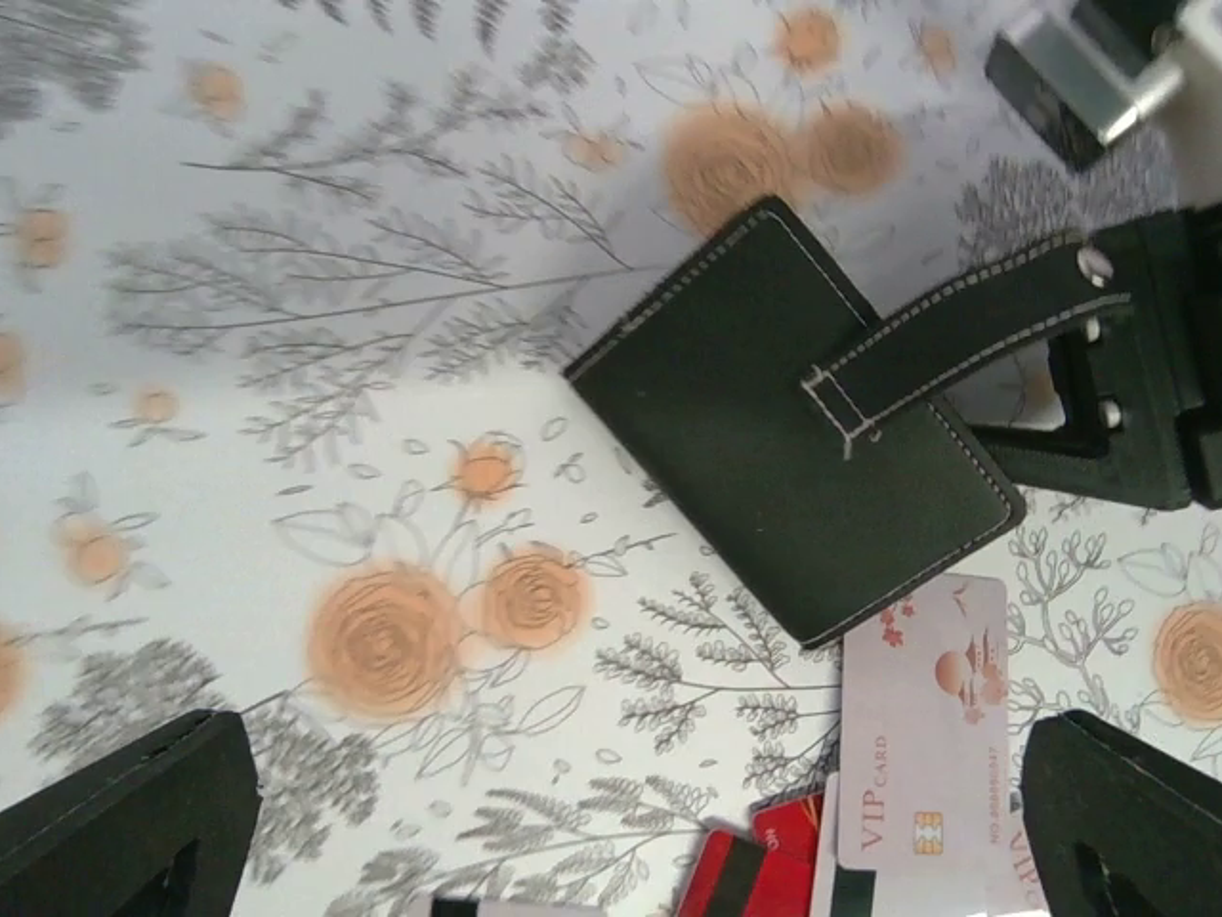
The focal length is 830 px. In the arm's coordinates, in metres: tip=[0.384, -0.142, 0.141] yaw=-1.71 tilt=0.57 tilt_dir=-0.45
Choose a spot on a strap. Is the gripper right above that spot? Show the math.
Strap: at (1030, 295)
Going straight down, the gripper lands at: (545, 633)
Gap right in the picture ≈ 0.103 m
Gap up in the picture ≈ 0.079 m
Picture right, in the arm's axes = (cos(yaw), sin(yaw)) = (cos(-1.71), sin(-1.71)) = (-0.139, -0.990)
Picture up, in the arm's axes = (-sin(yaw), cos(yaw)) = (0.990, -0.139)
Move = gap right × picture right + gap up × picture up = 0.103 × (-0.139, -0.990) + 0.079 × (0.990, -0.139) = (0.064, -0.113) m
Target = tip + move = (0.384, -0.142) + (0.064, -0.113) = (0.448, -0.255) m
Length of the move = √(0.064² + (-0.113)²) = 0.130 m
Lined up (within 0.02 m)? 0.130 ≥ 0.02, so no
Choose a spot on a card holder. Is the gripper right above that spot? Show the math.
Card holder: at (833, 524)
Going straight down, the gripper lands at: (545, 633)
Gap right in the picture ≈ 0.072 m
Gap up in the picture ≈ 0.029 m
Picture right, in the arm's axes = (cos(yaw), sin(yaw)) = (cos(-1.71), sin(-1.71)) = (-0.139, -0.990)
Picture up, in the arm's axes = (-sin(yaw), cos(yaw)) = (0.990, -0.139)
Move = gap right × picture right + gap up × picture up = 0.072 × (-0.139, -0.990) + 0.029 × (0.990, -0.139) = (0.019, -0.075) m
Target = tip + move = (0.384, -0.142) + (0.019, -0.075) = (0.403, -0.217) m
Length of the move = √(0.019² + (-0.075)²) = 0.077 m
Lined up (within 0.02 m)? 0.077 ≥ 0.02, so no
